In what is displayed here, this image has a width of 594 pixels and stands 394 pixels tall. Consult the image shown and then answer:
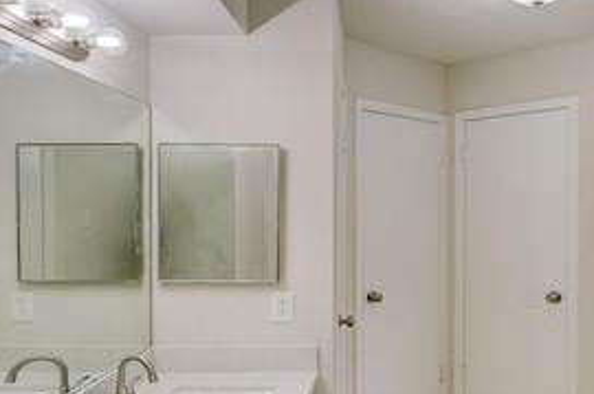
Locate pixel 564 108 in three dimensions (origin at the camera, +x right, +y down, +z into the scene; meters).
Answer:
(1.51, -0.48, 3.07)

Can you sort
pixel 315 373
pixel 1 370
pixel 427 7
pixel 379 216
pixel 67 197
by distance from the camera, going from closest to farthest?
1. pixel 1 370
2. pixel 67 197
3. pixel 315 373
4. pixel 427 7
5. pixel 379 216

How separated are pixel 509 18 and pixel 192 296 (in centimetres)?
202

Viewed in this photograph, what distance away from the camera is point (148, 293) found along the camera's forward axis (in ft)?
7.15

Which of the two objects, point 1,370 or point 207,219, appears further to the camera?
point 207,219

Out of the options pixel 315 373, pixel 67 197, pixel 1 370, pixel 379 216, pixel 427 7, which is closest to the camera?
pixel 1 370

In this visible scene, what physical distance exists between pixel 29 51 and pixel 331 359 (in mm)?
1404

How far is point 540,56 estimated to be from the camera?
126 inches

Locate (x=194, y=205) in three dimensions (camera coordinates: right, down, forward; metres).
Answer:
(-0.37, 0.04, 2.20)

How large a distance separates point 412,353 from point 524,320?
0.70m

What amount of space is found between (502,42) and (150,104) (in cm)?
202

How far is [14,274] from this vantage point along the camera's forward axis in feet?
4.88

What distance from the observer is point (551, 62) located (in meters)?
3.16

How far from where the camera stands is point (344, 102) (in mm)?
2899

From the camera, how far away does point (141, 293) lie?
213 cm

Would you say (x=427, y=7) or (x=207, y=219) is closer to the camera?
(x=207, y=219)

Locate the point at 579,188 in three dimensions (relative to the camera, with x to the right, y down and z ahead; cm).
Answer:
(157, -4, 299)

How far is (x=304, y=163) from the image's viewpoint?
218 centimetres

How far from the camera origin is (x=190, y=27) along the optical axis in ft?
7.04

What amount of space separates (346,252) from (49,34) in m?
1.86

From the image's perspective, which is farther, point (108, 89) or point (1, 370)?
point (108, 89)

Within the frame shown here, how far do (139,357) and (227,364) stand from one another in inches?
13.1

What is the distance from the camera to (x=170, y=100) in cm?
224
